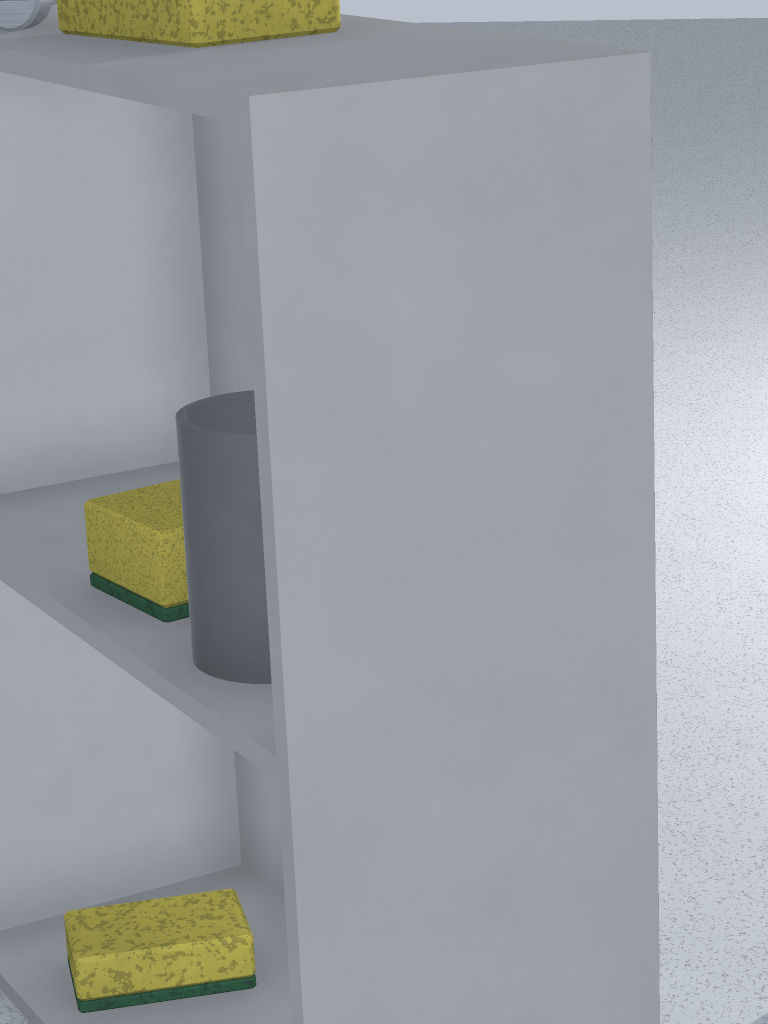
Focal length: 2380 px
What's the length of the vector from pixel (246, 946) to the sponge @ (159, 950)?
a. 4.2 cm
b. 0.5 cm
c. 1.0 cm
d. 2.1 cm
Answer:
a.
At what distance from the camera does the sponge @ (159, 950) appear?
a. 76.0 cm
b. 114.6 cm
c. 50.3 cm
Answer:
b.
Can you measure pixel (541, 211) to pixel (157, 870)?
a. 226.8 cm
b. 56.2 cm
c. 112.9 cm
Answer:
b.
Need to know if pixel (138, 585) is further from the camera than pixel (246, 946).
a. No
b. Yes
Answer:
a.
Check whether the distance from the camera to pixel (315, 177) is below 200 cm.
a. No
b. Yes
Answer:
b.
